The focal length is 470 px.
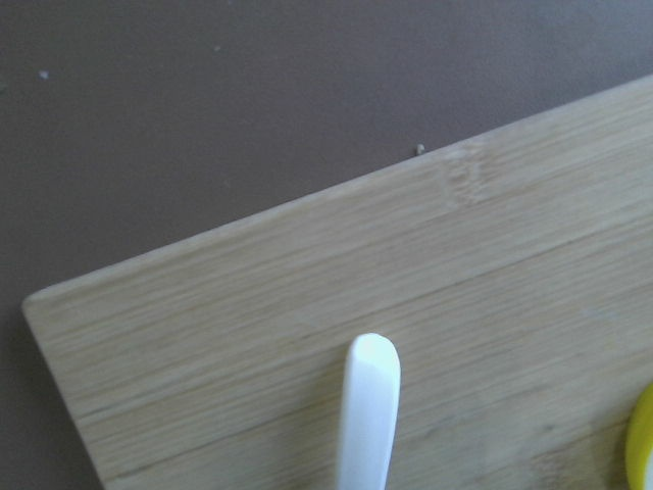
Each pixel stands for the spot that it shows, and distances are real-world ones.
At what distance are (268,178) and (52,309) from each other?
7.8 centimetres

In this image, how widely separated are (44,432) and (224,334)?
0.077 meters

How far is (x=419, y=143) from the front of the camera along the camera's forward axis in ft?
0.523

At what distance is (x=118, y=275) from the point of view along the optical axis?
143 millimetres

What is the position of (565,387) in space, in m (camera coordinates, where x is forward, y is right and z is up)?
(0.157, 0.079, -0.048)

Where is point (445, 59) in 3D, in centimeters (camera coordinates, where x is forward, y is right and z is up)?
(15.7, 3.9, 6.1)

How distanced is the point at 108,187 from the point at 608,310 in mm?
169

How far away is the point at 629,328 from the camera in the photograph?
15.6 cm

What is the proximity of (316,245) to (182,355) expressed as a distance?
0.177 ft

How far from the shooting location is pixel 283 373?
149 mm

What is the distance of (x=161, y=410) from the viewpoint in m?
0.148

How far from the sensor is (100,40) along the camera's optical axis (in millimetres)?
149

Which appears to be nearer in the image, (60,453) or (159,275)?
(159,275)

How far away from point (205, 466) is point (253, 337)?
0.148 ft

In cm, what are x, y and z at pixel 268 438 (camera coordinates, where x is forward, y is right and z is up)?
(15.1, -1.9, -6.3)

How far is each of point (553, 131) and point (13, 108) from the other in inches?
6.72

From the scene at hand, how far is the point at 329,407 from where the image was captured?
15.2cm

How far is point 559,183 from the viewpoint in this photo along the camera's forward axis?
0.488ft

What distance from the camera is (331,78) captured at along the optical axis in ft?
0.509
